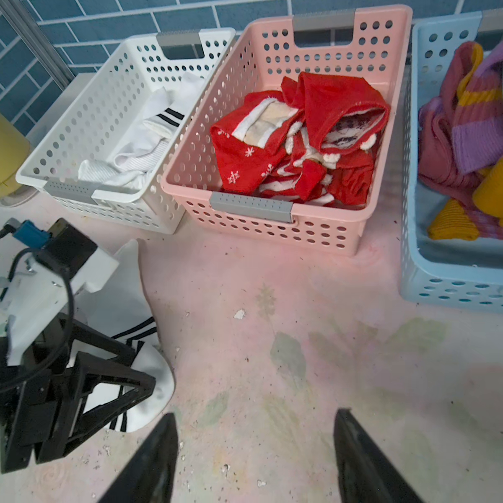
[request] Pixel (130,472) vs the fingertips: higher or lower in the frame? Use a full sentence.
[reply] In the frame, pixel (130,472) appears lower than the fingertips.
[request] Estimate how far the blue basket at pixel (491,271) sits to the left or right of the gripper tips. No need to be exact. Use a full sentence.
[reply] Centering the tool tip on the blue basket at pixel (491,271) calls for a sideways translation of 16 cm to the right.
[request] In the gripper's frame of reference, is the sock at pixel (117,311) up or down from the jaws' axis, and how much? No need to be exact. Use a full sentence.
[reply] The up/down offset of the sock at pixel (117,311) from the tool axis, in the tool frame, is 11 cm down.
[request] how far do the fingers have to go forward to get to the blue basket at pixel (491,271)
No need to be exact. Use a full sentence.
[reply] The fingertips would draw level with the blue basket at pixel (491,271) after a forward move of 10 cm.
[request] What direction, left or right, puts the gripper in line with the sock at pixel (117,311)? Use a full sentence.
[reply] With respect to the fingers, the sock at pixel (117,311) is located on the left.
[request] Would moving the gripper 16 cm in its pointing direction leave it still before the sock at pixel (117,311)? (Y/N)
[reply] Y
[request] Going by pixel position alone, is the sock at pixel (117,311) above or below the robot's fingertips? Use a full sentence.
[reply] In the photo, the sock at pixel (117,311) is above the robot's fingertips.
